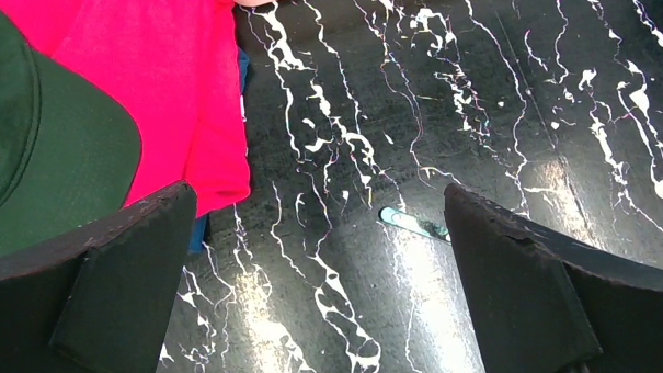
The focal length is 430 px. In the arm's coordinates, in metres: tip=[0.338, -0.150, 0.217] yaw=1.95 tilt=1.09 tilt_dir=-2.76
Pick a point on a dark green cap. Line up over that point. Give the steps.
Dark green cap: at (57, 145)
Going straight down, the gripper lands at: (325, 218)
Offset right in the picture ~ -0.195 m
Offset up in the picture ~ 0.048 m
Picture right, in the arm's axes = (cos(yaw), sin(yaw)) = (cos(1.95), sin(1.95)) = (-0.370, 0.929)
Picture up, in the arm's axes = (-sin(yaw), cos(yaw)) = (-0.929, -0.370)
Move = offset right * picture right + offset up * picture up = -0.195 * (-0.370, 0.929) + 0.048 * (-0.929, -0.370) = (0.028, -0.199) m
Goal = tip + move = (0.338, -0.150) + (0.028, -0.199) = (0.366, -0.349) m
Distance to move = sqrt(0.028**2 + (-0.199)**2) = 0.201 m
Lined up before the move (within 0.02 m)? 0.201 >= 0.02, so no
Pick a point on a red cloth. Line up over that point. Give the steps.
Red cloth: at (152, 41)
Going straight down, the gripper lands at: (325, 218)
Offset right in the picture ~ -0.140 m
Offset up in the picture ~ 0.138 m
Picture right, in the arm's axes = (cos(yaw), sin(yaw)) = (cos(1.95), sin(1.95)) = (-0.370, 0.929)
Picture up, in the arm's axes = (-sin(yaw), cos(yaw)) = (-0.929, -0.370)
Move = offset right * picture right + offset up * picture up = -0.140 * (-0.370, 0.929) + 0.138 * (-0.929, -0.370) = (-0.076, -0.181) m
Goal = tip + move = (0.338, -0.150) + (-0.076, -0.181) = (0.262, -0.331) m
Distance to move = sqrt((-0.076)**2 + (-0.181)**2) = 0.196 m
Lined up before the move (within 0.02 m)? 0.196 >= 0.02, so no
